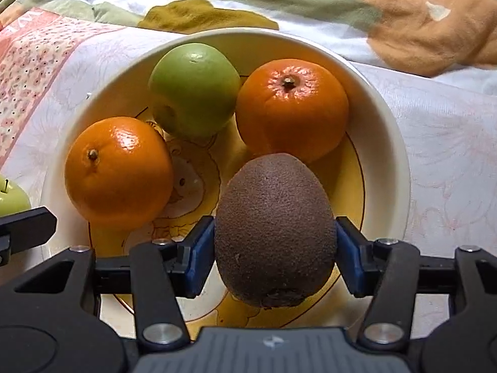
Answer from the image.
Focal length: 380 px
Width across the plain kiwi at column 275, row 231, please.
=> 4.0 centimetres.
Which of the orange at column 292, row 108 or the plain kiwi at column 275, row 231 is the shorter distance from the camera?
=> The plain kiwi.
